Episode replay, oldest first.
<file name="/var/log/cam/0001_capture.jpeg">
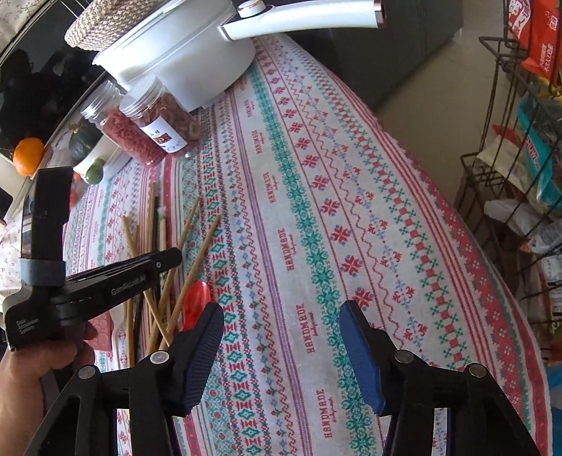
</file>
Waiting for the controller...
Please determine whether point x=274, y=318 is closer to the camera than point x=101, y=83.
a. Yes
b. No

a

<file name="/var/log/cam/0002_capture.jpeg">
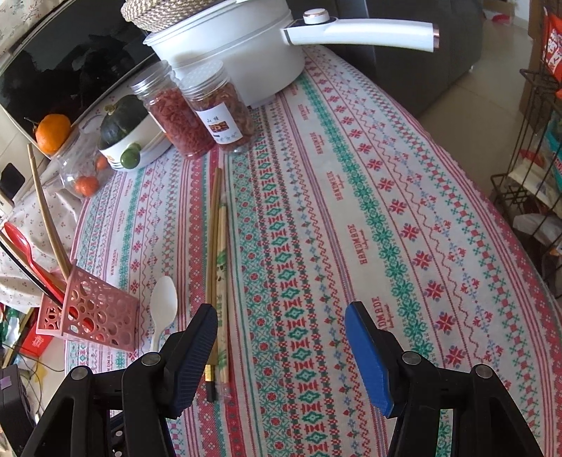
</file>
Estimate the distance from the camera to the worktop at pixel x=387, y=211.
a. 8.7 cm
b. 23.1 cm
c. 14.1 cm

b

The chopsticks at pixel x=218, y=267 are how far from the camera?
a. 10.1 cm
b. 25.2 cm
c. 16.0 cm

b

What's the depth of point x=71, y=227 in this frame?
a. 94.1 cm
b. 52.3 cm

b

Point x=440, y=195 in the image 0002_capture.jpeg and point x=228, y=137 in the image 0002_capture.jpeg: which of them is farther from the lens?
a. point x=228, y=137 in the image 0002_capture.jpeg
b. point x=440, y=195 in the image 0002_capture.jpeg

a

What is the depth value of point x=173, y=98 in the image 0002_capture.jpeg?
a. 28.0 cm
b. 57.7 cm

a

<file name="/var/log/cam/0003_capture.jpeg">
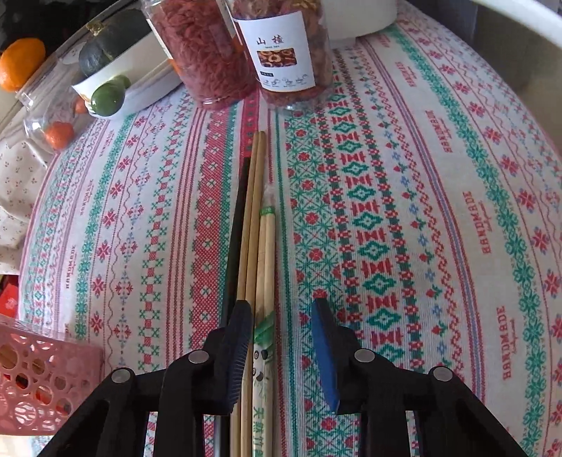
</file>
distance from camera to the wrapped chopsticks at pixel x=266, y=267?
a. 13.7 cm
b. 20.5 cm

a

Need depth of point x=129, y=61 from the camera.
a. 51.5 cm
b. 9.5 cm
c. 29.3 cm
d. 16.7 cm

d

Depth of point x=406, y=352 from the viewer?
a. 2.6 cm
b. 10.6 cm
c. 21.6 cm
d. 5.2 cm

b

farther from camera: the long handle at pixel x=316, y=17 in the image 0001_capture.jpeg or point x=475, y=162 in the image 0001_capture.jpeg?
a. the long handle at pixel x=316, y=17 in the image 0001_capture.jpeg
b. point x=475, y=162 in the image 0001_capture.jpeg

b

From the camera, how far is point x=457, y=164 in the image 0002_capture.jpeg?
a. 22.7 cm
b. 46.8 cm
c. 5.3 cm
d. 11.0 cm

a

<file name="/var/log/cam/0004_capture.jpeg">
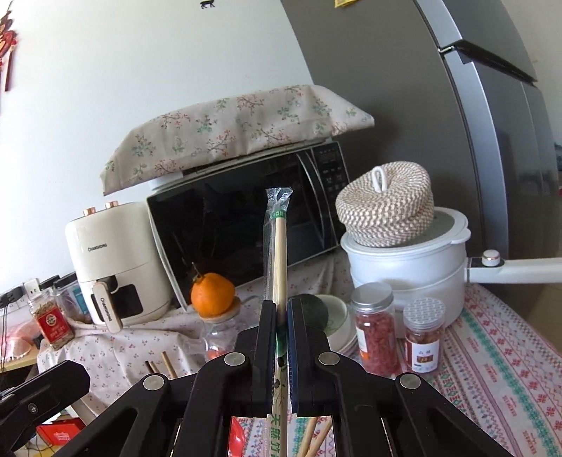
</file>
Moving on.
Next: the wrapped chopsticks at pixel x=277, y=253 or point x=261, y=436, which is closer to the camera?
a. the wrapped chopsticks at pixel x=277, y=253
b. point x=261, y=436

a

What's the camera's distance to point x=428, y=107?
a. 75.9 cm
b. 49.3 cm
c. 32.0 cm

b

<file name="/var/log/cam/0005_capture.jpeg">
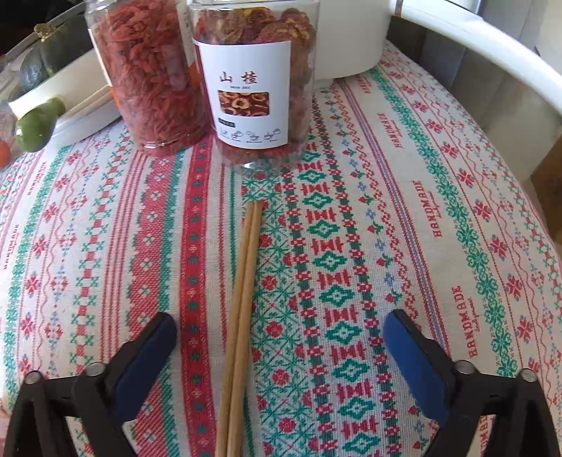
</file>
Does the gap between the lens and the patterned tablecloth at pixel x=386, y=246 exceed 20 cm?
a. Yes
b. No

b

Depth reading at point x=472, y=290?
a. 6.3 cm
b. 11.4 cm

b

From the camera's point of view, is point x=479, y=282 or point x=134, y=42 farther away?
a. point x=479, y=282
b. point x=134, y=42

a

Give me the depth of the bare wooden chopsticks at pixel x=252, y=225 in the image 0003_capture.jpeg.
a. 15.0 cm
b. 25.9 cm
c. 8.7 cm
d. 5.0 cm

a

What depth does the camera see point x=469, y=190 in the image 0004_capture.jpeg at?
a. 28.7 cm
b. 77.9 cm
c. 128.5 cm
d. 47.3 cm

d

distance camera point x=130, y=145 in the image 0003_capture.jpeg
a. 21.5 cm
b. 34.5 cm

a

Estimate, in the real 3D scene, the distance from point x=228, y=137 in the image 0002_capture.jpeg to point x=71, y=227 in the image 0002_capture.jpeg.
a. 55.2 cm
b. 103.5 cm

a

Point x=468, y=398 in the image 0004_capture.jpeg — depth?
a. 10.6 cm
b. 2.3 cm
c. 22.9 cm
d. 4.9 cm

c

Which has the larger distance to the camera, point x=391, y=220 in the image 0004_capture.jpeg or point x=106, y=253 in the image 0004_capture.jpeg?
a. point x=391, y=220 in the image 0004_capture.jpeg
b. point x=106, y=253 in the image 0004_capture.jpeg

b

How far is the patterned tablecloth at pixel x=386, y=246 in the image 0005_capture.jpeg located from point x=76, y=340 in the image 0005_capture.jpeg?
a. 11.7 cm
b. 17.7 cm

b

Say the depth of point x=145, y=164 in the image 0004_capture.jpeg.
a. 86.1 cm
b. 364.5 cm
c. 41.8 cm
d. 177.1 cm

c

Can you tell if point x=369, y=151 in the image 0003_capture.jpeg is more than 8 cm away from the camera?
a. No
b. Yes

b

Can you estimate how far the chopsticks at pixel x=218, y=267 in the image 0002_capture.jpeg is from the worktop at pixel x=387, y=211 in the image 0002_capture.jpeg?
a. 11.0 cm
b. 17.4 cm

b

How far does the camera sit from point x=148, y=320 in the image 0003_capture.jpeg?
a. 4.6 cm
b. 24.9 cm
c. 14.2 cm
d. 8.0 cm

c

